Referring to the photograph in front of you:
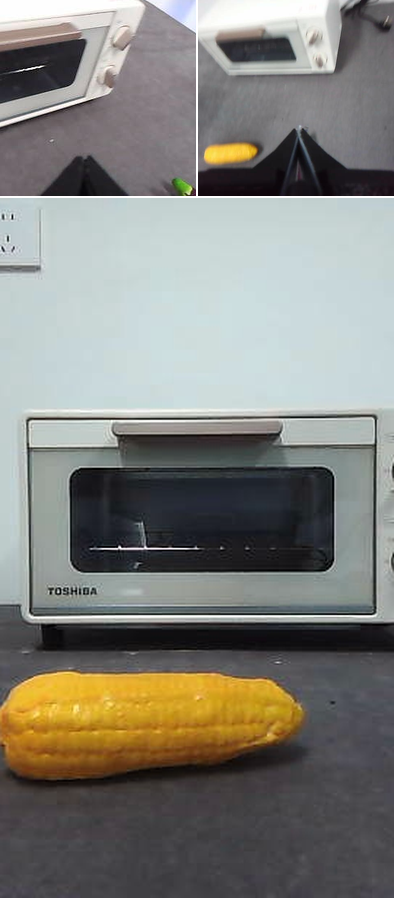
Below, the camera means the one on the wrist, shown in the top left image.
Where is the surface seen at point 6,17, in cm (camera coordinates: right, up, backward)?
(-10.4, 9.1, -41.8)

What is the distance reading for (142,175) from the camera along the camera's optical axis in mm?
577

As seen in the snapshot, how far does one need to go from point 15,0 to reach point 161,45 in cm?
55.6

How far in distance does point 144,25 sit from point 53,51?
1.845ft

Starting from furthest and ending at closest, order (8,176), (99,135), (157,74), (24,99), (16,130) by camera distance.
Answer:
(157,74)
(99,135)
(16,130)
(24,99)
(8,176)

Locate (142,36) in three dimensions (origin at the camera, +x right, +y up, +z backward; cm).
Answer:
(11.4, 15.8, -96.1)

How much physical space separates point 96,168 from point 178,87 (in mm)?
717

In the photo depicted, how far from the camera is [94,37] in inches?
21.43

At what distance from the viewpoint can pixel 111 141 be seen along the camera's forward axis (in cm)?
61.8

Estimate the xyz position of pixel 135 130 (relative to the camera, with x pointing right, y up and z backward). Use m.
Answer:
(0.065, -0.056, -0.658)

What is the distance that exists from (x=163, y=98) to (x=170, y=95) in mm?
23

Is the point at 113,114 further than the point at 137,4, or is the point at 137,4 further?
the point at 113,114

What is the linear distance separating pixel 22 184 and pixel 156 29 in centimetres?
66.2

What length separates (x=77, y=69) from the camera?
569 millimetres

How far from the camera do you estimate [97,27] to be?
533 mm

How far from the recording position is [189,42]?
101.3cm

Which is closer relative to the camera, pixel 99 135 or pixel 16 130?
pixel 16 130

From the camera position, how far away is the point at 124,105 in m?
0.705

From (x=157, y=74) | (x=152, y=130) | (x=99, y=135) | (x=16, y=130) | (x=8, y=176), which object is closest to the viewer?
(x=8, y=176)

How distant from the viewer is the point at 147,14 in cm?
108.4

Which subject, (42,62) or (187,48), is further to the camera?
(187,48)

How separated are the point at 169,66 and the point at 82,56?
0.369 metres

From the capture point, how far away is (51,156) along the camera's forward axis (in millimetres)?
552
